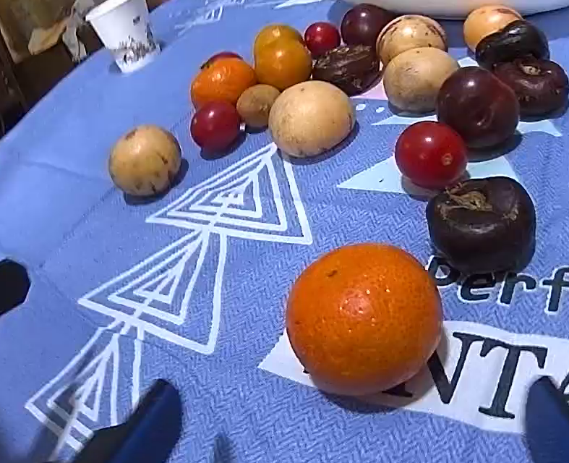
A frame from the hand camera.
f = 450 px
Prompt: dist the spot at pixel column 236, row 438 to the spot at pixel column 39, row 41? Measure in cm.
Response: Roughly 191.5 centimeters

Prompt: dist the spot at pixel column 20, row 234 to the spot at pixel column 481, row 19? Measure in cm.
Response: Roughly 35.1 centimeters

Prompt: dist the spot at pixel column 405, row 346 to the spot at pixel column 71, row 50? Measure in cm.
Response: Roughly 168.0 centimeters

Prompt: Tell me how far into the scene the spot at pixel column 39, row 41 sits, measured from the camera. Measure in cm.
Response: Roughly 151.9 centimeters

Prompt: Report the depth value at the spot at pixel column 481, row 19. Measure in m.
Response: Roughly 0.239 meters

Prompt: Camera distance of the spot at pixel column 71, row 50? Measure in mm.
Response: Roughly 1400 millimeters

